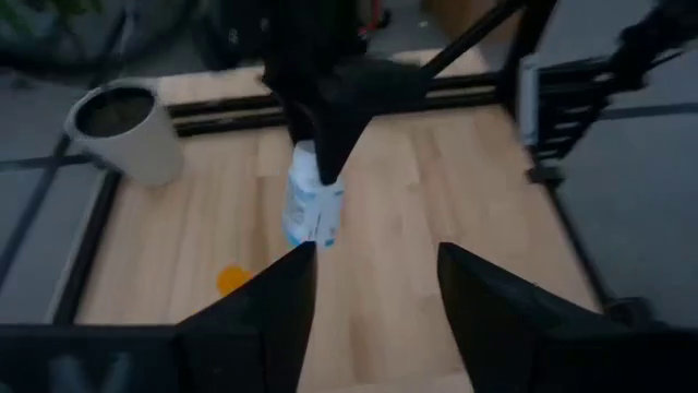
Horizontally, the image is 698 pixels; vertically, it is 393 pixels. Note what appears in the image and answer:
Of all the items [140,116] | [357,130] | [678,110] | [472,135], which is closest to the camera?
[357,130]

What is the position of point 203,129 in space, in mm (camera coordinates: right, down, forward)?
(-287, -137, 684)

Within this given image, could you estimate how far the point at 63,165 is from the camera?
1806 millimetres

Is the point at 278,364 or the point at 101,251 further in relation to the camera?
the point at 101,251

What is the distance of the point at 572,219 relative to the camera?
0.565 meters

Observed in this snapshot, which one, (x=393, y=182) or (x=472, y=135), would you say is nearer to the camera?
(x=393, y=182)

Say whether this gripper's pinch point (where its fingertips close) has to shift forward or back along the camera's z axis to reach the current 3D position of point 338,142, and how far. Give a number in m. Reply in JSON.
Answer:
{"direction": "forward", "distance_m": 0.145}

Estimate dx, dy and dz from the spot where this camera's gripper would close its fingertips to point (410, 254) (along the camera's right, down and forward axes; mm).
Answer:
(79, 64, 422)

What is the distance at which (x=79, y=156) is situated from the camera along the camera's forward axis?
1.837 metres

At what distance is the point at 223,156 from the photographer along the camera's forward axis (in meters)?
0.652

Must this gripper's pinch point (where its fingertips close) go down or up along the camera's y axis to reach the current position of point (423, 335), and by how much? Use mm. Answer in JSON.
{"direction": "down", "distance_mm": 161}

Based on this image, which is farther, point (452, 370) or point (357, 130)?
point (452, 370)

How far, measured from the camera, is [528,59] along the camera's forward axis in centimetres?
60.7

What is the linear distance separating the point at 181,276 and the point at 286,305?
52.4 cm

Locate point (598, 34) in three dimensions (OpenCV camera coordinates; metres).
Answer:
(1.546, -1.034, 2.185)

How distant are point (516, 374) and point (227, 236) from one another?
1.786 feet

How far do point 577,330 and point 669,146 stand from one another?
234.3 cm

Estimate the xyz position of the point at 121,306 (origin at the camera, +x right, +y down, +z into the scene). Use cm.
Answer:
(-33.0, 15.3, 50.3)

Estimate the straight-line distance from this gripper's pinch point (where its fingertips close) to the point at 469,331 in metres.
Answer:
0.033

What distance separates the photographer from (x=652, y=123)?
73.16 inches

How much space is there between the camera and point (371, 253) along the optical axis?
53.5 cm

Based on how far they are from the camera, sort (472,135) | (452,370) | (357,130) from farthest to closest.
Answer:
1. (472,135)
2. (452,370)
3. (357,130)

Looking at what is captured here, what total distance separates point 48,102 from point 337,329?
2527 mm

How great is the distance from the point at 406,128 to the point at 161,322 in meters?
0.516

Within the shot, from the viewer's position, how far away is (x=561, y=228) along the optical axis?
21.54 inches

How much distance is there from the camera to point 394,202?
1.913ft

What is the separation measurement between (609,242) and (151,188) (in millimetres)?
1705
